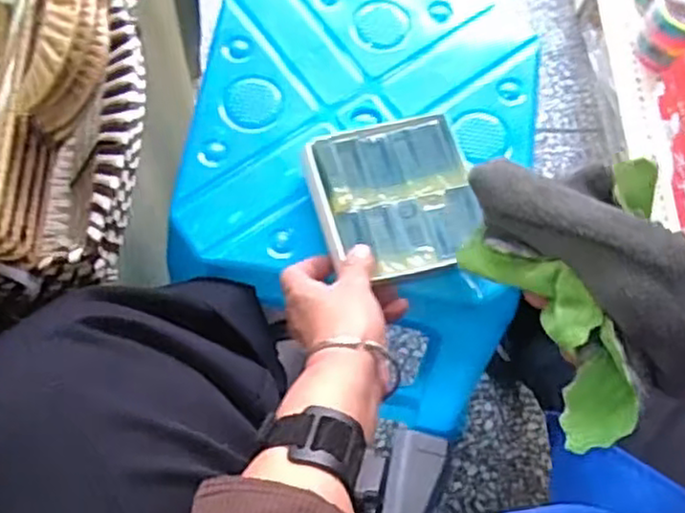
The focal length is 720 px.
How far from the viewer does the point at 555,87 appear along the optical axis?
120.0cm

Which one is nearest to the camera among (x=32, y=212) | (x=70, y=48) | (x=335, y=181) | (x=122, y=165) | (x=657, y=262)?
(x=657, y=262)

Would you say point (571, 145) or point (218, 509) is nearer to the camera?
point (218, 509)

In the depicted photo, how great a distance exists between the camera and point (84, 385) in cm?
34.8

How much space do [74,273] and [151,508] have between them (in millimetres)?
187

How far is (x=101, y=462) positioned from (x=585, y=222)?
0.253 meters

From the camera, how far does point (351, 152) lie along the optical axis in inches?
21.37

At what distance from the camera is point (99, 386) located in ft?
1.155

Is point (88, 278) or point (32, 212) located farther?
point (88, 278)

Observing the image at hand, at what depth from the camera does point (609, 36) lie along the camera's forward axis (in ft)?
3.565

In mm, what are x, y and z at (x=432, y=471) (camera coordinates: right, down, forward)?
(48, 113, 380)

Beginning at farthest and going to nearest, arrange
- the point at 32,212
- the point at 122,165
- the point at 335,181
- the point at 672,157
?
the point at 672,157
the point at 335,181
the point at 122,165
the point at 32,212

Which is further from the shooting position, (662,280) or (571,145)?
(571,145)

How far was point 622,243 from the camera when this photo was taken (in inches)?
12.99

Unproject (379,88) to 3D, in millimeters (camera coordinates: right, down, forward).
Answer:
(31, -143, 613)

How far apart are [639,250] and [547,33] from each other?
1017 millimetres

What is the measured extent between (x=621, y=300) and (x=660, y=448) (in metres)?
0.196

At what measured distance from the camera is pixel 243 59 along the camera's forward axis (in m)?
0.618

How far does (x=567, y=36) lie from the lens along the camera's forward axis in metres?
1.235

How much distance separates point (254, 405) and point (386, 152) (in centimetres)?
22.5

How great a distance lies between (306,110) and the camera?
0.604 metres

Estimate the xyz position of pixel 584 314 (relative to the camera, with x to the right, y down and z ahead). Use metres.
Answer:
(0.117, 0.028, 0.350)

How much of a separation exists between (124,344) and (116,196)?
13.3 cm
